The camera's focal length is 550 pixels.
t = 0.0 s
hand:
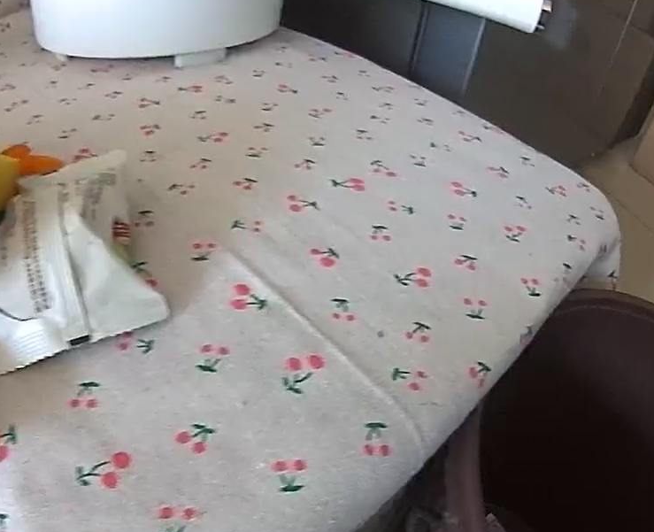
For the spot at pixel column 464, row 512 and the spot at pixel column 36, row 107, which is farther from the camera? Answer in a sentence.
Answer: The more distant is the spot at pixel column 36, row 107.
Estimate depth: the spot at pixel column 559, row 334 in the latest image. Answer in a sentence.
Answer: I'd estimate 31.1 cm.
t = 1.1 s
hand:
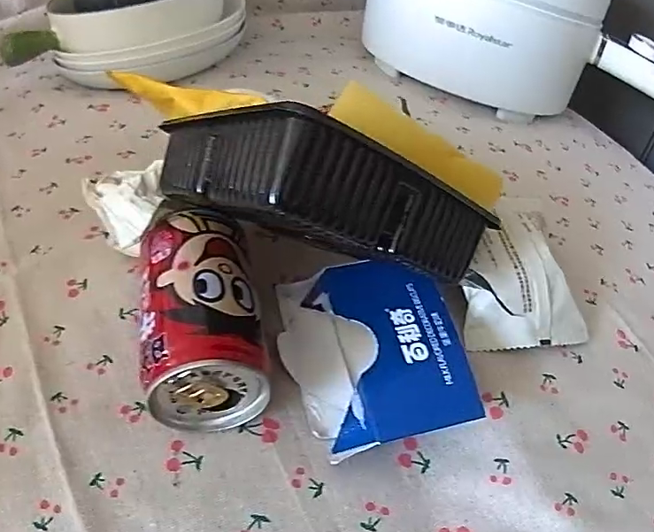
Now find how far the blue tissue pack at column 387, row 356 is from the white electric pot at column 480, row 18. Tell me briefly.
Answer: Approximately 32.3 cm.
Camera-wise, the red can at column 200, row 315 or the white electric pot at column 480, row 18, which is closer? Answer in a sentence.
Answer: The red can is nearer the lens.
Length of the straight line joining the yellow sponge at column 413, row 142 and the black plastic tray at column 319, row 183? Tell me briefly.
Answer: Estimated: 9.5 cm.
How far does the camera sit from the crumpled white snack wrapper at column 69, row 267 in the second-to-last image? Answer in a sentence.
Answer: The depth is 18.4 cm.
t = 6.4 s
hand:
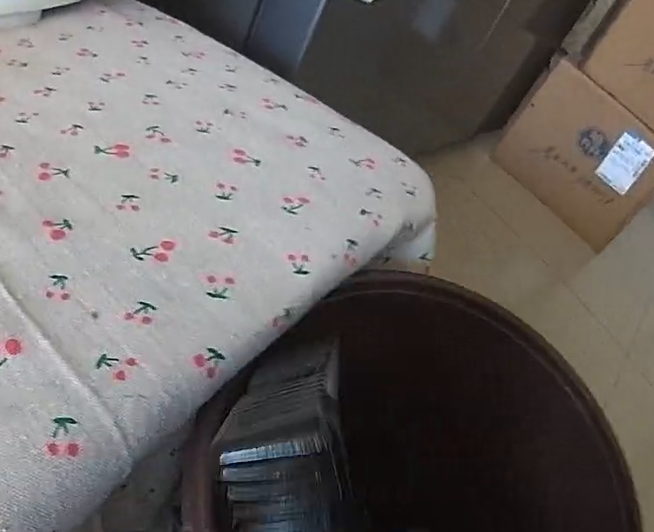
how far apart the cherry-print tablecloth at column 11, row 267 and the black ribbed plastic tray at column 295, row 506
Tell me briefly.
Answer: About 13.1 cm.
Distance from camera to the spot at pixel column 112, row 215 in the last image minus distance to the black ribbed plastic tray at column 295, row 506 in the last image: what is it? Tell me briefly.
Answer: About 6.1 cm further away.
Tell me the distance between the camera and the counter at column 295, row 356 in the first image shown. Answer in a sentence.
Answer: I'd estimate 19.8 cm.
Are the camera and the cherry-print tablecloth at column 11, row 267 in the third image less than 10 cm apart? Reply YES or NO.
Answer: NO
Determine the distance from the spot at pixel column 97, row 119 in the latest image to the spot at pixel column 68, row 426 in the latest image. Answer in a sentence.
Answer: I'd say 17.7 cm.
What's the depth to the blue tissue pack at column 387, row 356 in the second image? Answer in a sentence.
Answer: Its depth is about 22.0 cm.
